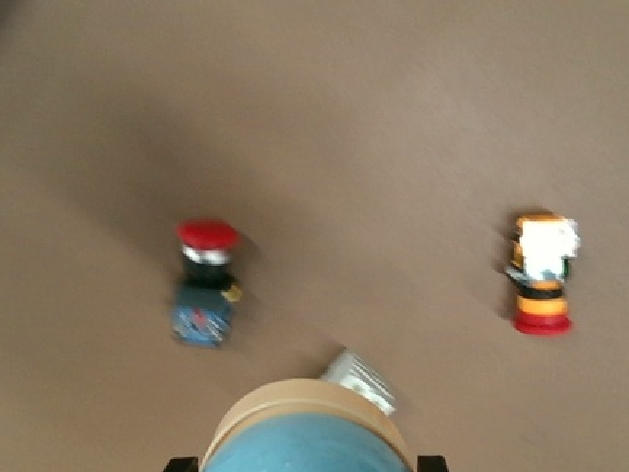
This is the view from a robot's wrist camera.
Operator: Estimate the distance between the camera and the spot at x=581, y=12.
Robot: Roughly 345 mm
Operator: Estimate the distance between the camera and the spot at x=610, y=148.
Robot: Roughly 361 mm
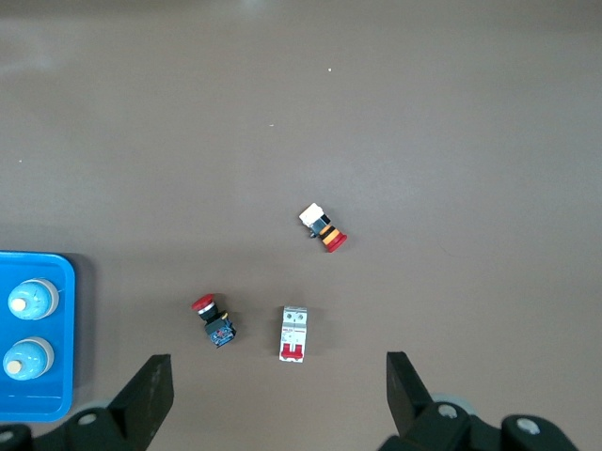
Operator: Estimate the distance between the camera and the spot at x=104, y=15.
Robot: Roughly 570 mm
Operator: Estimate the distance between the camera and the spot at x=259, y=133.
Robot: Roughly 579 mm
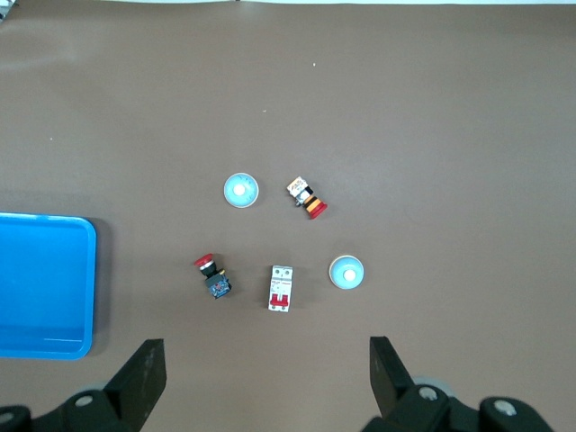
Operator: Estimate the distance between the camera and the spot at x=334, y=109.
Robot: Roughly 655 mm
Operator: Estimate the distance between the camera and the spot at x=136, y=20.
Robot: Roughly 647 mm
